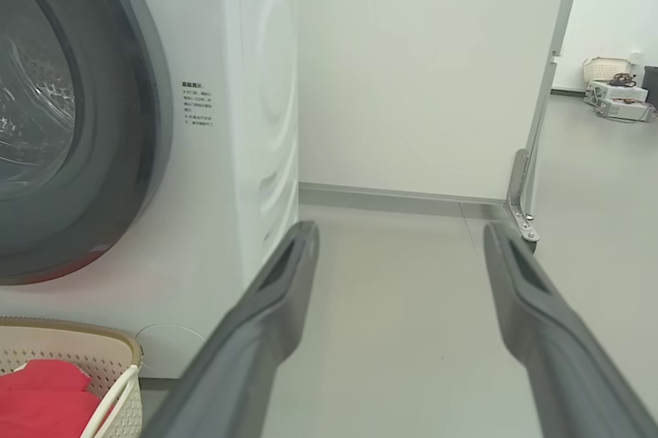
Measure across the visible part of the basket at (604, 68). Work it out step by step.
Real size ≈ 31.4 cm
Edge pixels: (583, 72), (629, 65)
Apparent size = √((629 - 583)² + (72 - 65)²) = 47 px
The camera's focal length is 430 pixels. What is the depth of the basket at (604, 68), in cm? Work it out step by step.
Depth = focal length × real size / apparent size = 430 × 31.4 / 47 = 287.3 cm
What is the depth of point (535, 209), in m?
1.315
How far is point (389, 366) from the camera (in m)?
0.695
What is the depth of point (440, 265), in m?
0.985
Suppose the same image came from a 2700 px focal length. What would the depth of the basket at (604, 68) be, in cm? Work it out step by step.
Depth = focal length × real size / apparent size = 2700 × 31.4 / 47 = 1803.8 cm
